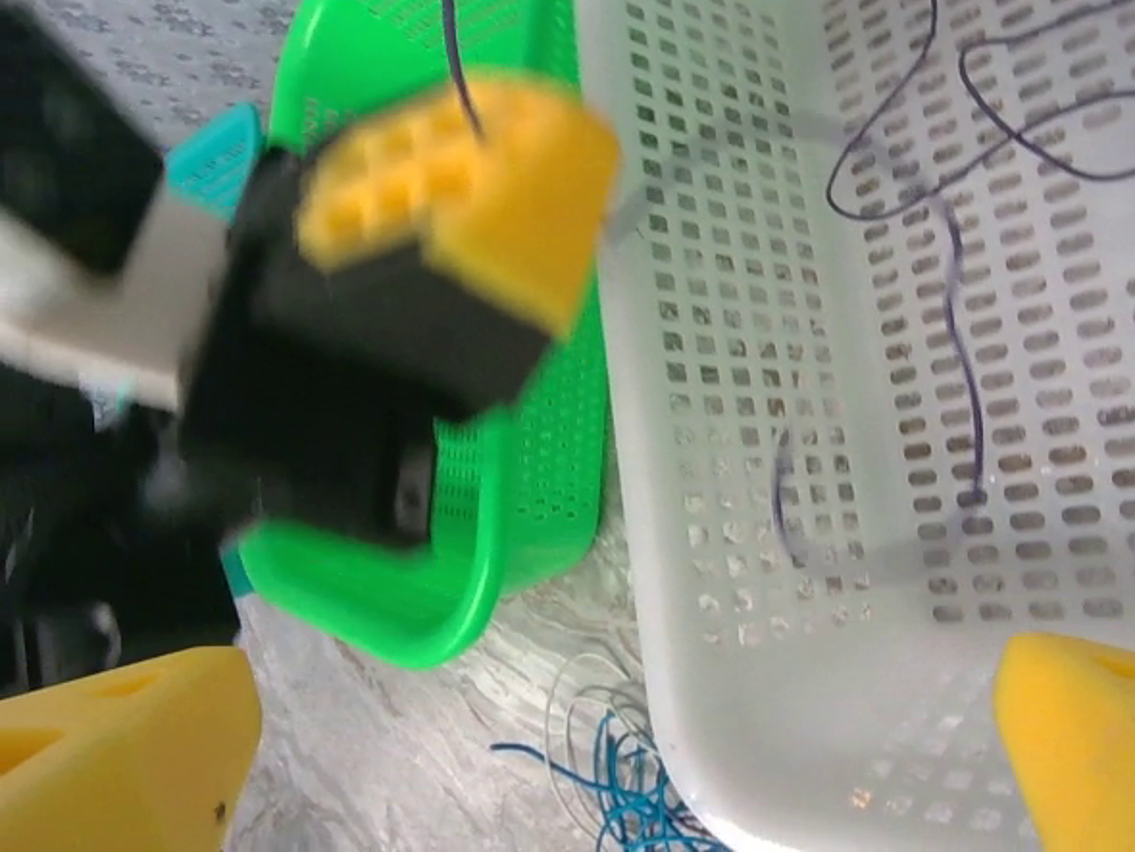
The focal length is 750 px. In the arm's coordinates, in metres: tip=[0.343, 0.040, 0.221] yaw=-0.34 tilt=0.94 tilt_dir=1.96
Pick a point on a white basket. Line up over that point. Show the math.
White basket: at (822, 706)
Spot straight below the gripper: (1050, 588)
Offset right in the picture ~ -0.054 m
Offset up in the picture ~ -0.033 m
Picture right, in the arm's axes = (cos(yaw), sin(yaw)) = (cos(-0.34), sin(-0.34)) = (0.943, -0.333)
Picture up, in the arm's axes = (-sin(yaw), cos(yaw)) = (0.333, 0.943)
Move = offset right * picture right + offset up * picture up = -0.054 * (0.943, -0.333) + (-0.033) * (0.333, 0.943) = (-0.062, -0.013) m
Target = tip + move = (0.343, 0.040) + (-0.062, -0.013) = (0.281, 0.027) m
Distance to move = sqrt((-0.062)**2 + (-0.013)**2) = 0.063 m
Lined up before moving (within 0.02 m)? 0.063 >= 0.02, so no
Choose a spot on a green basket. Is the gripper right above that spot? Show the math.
Green basket: at (520, 481)
Spot straight below the gripper: (1050, 588)
Offset right in the picture ~ -0.180 m
Offset up in the picture ~ 0.044 m
Picture right, in the arm's axes = (cos(yaw), sin(yaw)) = (cos(-0.34), sin(-0.34)) = (0.943, -0.333)
Picture up, in the arm's axes = (-sin(yaw), cos(yaw)) = (0.333, 0.943)
Move = offset right * picture right + offset up * picture up = -0.180 * (0.943, -0.333) + 0.044 * (0.333, 0.943) = (-0.155, 0.101) m
Target = tip + move = (0.343, 0.040) + (-0.155, 0.101) = (0.188, 0.141) m
Distance to move = sqrt((-0.155)**2 + 0.101**2) = 0.185 m
Lined up (within 0.02 m)? 0.185 >= 0.02, so no
